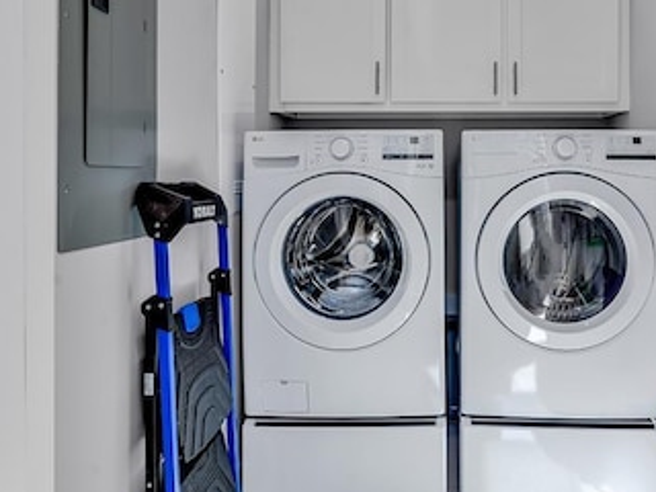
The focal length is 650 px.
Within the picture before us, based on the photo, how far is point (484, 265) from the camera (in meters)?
2.05

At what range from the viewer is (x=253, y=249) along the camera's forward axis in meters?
2.14

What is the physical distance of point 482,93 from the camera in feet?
8.33

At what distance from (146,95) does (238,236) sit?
34.8 inches

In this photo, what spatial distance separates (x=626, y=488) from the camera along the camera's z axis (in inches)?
80.2

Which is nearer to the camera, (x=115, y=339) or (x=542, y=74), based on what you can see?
(x=115, y=339)

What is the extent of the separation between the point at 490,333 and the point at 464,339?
0.30 feet

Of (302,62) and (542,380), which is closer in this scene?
(542,380)

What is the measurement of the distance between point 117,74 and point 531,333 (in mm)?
1431

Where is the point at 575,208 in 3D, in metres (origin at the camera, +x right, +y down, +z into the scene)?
(0.81, -0.12, 2.03)

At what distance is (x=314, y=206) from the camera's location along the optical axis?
213cm

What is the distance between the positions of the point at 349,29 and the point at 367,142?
73 cm

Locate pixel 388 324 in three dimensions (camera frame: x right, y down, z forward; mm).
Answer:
(201, 246, 2089)

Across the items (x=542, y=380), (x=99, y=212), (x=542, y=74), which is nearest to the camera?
(x=99, y=212)

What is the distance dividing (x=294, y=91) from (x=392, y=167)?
76cm

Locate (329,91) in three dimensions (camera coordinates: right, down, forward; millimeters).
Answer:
(10, -637, 2618)

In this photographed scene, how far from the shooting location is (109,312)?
52.7 inches

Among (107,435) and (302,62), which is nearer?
(107,435)

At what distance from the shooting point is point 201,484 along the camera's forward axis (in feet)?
5.32

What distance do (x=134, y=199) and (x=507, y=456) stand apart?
4.69ft

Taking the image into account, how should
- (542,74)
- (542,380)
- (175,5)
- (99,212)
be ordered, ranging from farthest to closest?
(542,74)
(542,380)
(175,5)
(99,212)

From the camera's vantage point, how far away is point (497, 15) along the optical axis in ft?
8.13

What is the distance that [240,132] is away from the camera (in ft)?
7.27
